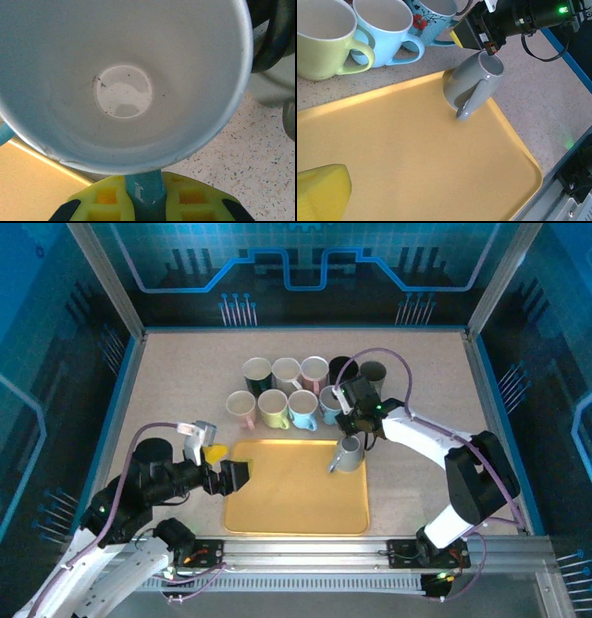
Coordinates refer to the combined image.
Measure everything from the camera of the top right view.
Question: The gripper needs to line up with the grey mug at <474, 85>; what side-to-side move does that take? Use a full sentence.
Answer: The lateral offset of the grey mug at <474, 85> from the gripper fingertips is 0.4 cm right.

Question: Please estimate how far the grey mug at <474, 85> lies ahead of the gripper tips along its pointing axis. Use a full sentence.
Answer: The forward distance from the fingertips along the approach axis to the grey mug at <474, 85> is 28.2 cm.

